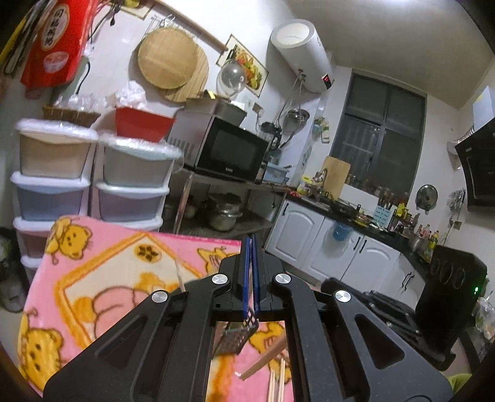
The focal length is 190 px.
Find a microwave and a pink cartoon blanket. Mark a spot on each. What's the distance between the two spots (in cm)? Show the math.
Microwave: at (217, 147), depth ≈ 88.5 cm
Pink cartoon blanket: at (98, 268), depth ≈ 35.3 cm
Difference in the image plane ≈ 48.3 cm
Depth difference = 88.5 − 35.3 = 53.2 cm
Distance = √(difference in the image plane² + depth difference²) = √(48.3² + 53.2²) = 71.9 cm
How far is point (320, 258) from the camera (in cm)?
163.9
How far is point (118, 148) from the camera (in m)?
0.517
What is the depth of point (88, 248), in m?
0.391
